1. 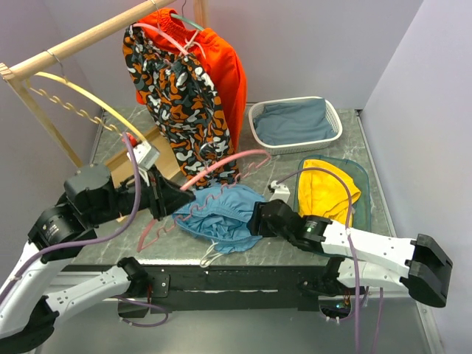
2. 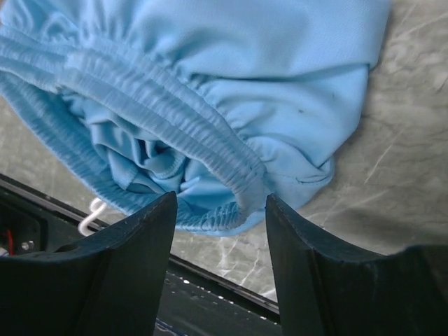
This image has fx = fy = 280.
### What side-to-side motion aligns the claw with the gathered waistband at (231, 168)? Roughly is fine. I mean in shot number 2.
6 mm to the right

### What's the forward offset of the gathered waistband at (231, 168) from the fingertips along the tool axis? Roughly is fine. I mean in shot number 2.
26 mm

